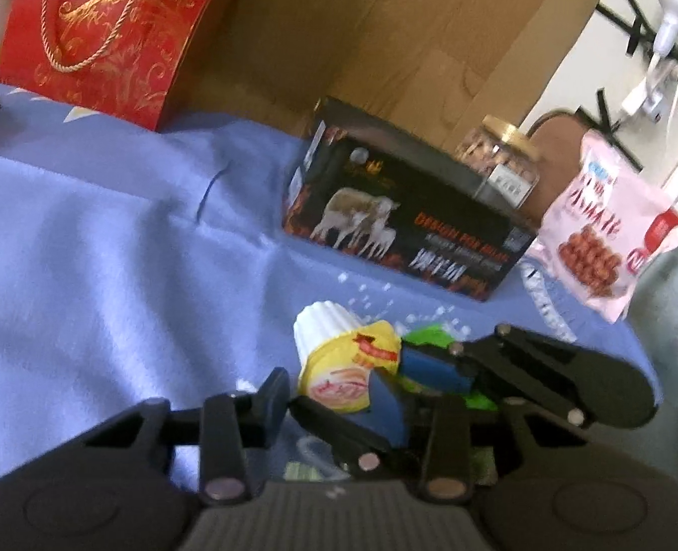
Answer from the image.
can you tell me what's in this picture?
a black gripper is at a small cup on a bed or table covered in blue cloth, with a black box, a jar, a pink snack bag and a red gift bag behind it.
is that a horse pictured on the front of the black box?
no, it's sheep
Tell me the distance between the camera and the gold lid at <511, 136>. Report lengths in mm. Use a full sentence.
The z-distance from the camera to the gold lid at <511, 136> is 388 millimetres.
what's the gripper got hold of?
a small white cup with a yellow lid
